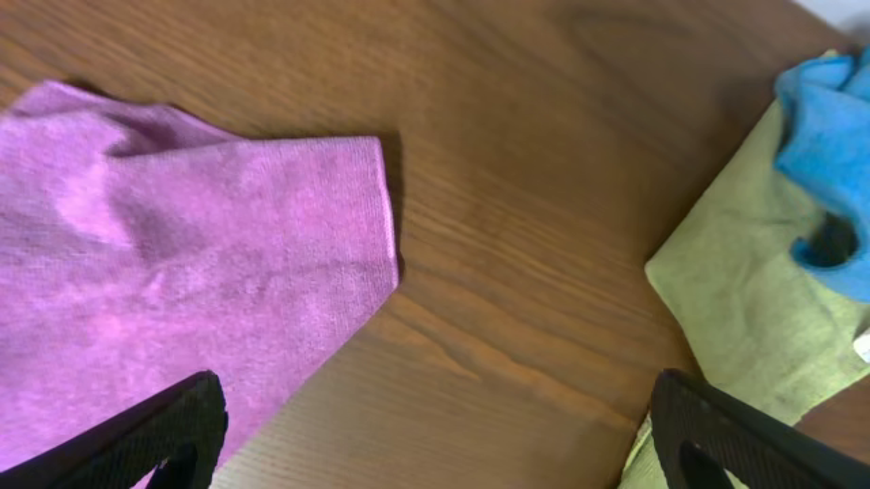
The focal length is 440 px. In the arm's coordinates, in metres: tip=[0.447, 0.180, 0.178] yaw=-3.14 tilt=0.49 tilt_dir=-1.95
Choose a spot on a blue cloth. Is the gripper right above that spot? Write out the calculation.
Blue cloth: pixel (823, 88)
Spot straight below the gripper: (374, 306)
Gap right in the picture ≈ 0.298 m
Gap up in the picture ≈ 0.147 m
Picture right, in the arm's axes = (cos(yaw), sin(yaw)) = (cos(-3.14), sin(-3.14)) = (-1.000, -0.002)
Picture up, in the arm's axes = (-sin(yaw), cos(yaw)) = (0.002, -1.000)
Move = gap right · picture right + gap up · picture up = 0.298 · (-1.000, -0.002) + 0.147 · (0.002, -1.000) = (-0.298, -0.148) m
Goal = tip + move = (0.447, 0.180) + (-0.298, -0.148) = (0.149, 0.032) m
Length of the move = √((-0.298)² + (-0.148)²) = 0.333 m
Lined up (within 0.02 m)? 0.333 ≥ 0.02, so no
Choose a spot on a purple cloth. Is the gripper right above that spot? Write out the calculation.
Purple cloth: pixel (197, 249)
Spot straight below the gripper: (374, 306)
Gap right in the picture ≈ -0.100 m
Gap up in the picture ≈ 0.033 m
Picture right, in the arm's axes = (cos(yaw), sin(yaw)) = (cos(-3.14), sin(-3.14)) = (-1.000, -0.002)
Picture up, in the arm's axes = (-sin(yaw), cos(yaw)) = (0.002, -1.000)
Move = gap right · picture right + gap up · picture up = -0.100 · (-1.000, -0.002) + 0.033 · (0.002, -1.000) = (0.100, -0.033) m
Goal = tip + move = (0.447, 0.180) + (0.100, -0.033) = (0.547, 0.147) m
Length of the move = √(0.100² + (-0.033)²) = 0.105 m
Lined up (within 0.02 m)? 0.105 ≥ 0.02, so no
